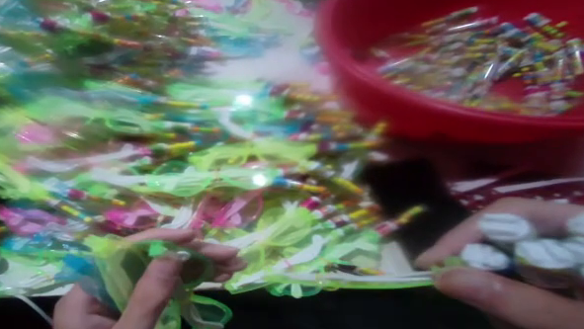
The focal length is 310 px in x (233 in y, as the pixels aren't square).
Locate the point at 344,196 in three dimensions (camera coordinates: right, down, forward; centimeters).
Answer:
(5.1, 4.6, 37.9)

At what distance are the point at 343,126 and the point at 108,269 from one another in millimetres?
296

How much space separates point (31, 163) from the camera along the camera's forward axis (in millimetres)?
242

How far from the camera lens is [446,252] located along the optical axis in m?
0.153

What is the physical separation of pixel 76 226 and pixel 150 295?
185 millimetres

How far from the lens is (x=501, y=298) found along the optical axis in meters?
0.137

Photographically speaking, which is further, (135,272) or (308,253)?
(308,253)

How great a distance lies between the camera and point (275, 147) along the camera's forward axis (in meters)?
0.334

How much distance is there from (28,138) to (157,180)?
0.447 feet

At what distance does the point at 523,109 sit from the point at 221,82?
359mm

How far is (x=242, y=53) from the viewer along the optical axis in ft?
1.728

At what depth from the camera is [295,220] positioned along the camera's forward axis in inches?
13.29

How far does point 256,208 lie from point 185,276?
0.157 meters

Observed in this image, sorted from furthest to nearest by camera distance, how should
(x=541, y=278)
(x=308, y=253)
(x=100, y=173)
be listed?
(x=308, y=253) > (x=100, y=173) > (x=541, y=278)

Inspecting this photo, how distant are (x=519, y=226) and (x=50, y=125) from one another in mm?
322

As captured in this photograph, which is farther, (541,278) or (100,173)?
(100,173)

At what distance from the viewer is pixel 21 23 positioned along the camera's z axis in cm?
21.8

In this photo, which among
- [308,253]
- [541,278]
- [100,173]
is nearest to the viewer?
[541,278]

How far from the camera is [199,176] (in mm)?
289

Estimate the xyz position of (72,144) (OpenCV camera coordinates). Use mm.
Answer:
(-218, -27, 268)

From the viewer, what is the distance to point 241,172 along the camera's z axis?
1.020 ft

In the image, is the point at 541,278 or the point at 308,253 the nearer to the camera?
the point at 541,278

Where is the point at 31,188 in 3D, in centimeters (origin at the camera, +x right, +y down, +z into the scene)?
(-24.3, 3.1, 23.8)
